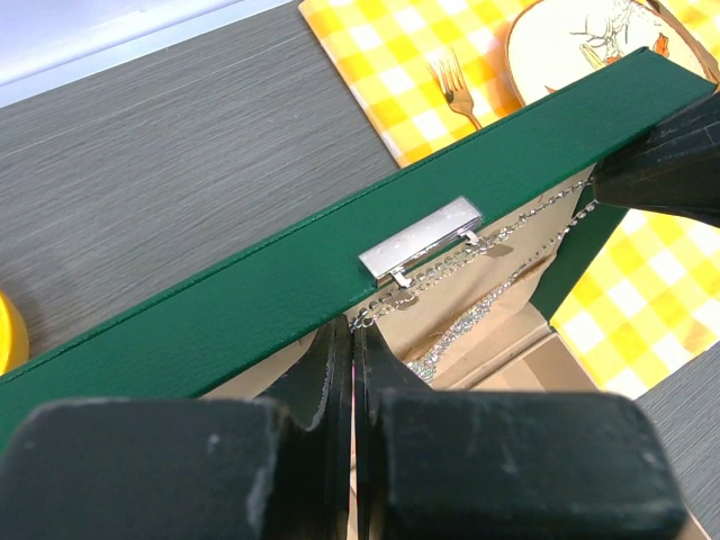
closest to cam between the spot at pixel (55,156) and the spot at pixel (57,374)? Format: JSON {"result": "spot at pixel (57,374)"}
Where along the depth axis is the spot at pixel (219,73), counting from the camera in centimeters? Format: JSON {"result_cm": 37.4}
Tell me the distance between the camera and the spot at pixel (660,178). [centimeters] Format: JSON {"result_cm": 12.8}
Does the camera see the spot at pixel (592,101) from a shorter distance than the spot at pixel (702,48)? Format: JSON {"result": true}
